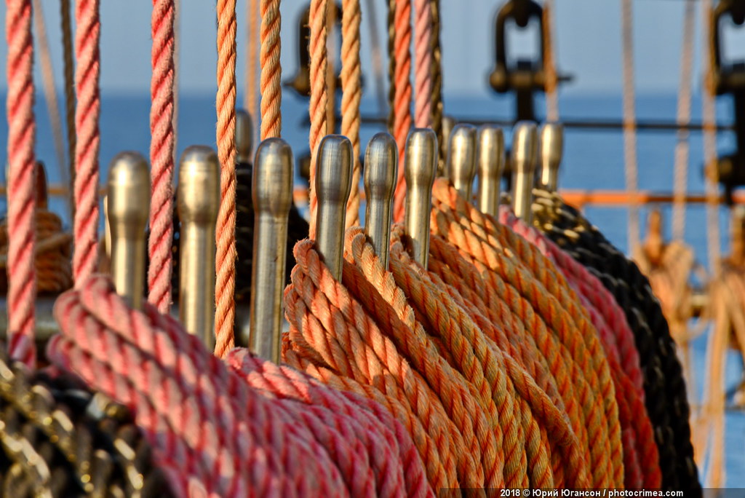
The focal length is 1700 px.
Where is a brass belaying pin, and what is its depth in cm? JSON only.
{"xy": [269, 245], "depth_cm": 147.6}
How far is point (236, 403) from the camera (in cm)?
129.7
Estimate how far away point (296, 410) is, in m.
1.387
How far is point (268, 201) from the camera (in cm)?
145.9
